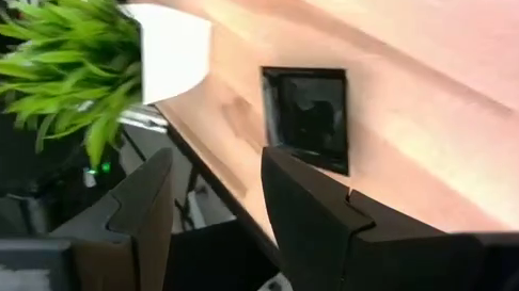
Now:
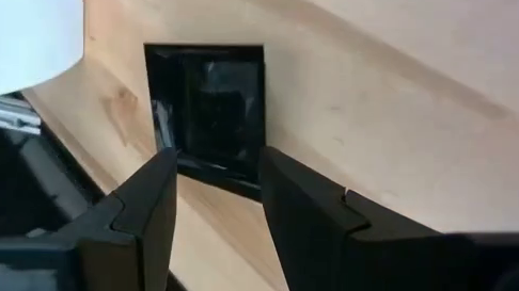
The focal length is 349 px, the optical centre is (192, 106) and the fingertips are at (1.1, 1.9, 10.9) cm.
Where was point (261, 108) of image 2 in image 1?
[343, 111]
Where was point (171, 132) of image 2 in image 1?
[278, 129]
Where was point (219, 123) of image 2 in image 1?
[313, 122]
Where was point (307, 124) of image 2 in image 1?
[376, 121]
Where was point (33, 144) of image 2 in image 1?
[159, 139]
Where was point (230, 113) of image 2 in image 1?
[322, 114]
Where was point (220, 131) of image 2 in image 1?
[314, 128]
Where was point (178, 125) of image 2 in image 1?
[284, 124]
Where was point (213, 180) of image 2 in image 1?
[308, 162]
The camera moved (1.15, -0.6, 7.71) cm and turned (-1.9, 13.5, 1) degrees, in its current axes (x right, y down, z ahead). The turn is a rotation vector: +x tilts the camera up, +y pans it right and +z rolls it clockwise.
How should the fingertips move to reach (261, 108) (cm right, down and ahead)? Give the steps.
Match in image 1: (343, 111)
Lens distortion: small
Corrected for the turn = (343, 111) rotated by (1.9, -13.5, -1) degrees = (253, 98)
Disparity in y = 98 − 108 = -10 px
Pixels from centre = 98 − 106 = -8 px
Depth = (focal length × move down − pixels from centre × move ahead) ÷ disparity = (349 × (-0.6) − (-8) × 7.71) ÷ (-10) = (-209.4 − (-61.68)) ÷ (-10) = -147.72 ÷ (-10) = 14.8 cm
Right of the camera = (x − centre x) × depth ÷ focal length = (261 − 192) × 14.8 ÷ 349 = 2.9 cm
Down from the camera = (y − centre y) × depth ÷ focal length = (108 − 106) × 14.8 ÷ 349 = 0.1 cm
Offset = (right, down, depth) − fingertips = (2.9, 0.1, 14.8) − (1.1, 1.9, 10.9) = (1.8, -1.8, 3.9) cm
Between the fingers? no
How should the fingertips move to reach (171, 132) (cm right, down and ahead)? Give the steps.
Match in image 1: (278, 129)
Lens distortion: small
Corrected for the turn = (278, 129) rotated by (1.9, -13.5, -1) degrees = (194, 116)
Disparity in x = 194 − 171 = 23 px
Pixels from centre = 194 − 192 = 2 px
Depth = (focal length × move right − pixels from centre × move ahead) ÷ disparity = (349 × 1.15 − 2 × 7.71) ÷ 23 = (401.35 − 15.42) ÷ 23 = 385.93 ÷ 23 = 16.8 cm
Right of the camera = (x − centre x) × depth ÷ focal length = (171 − 192) × 16.8 ÷ 349 = -1.0 cm
Down from the camera = (y − centre y) × depth ÷ focal length = (132 − 106) × 16.8 ÷ 349 = 1.3 cm
Offset = (right, down, depth) − fingertips = (-1.0, 1.3, 16.8) − (1.1, 1.9, 10.9) = (-2.1, -0.6, 5.9) cm
Between the fingers? no
